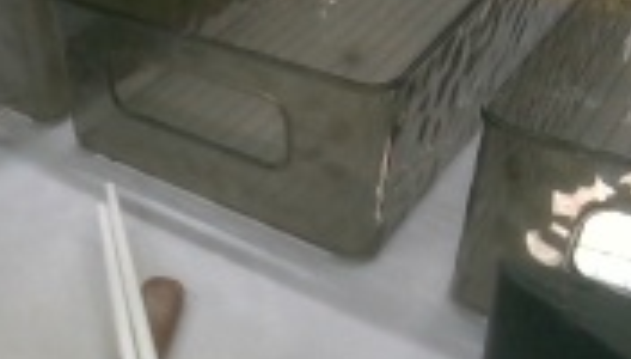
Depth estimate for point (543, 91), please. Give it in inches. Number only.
11.9

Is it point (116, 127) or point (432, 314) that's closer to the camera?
point (432, 314)

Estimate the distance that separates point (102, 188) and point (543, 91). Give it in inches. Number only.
6.9

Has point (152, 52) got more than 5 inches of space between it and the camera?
yep

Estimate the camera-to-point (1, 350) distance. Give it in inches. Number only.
10.1

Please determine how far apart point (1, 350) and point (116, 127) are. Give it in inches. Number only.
4.3

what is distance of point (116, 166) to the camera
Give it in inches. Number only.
13.3

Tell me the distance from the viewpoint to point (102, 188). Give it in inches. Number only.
13.0

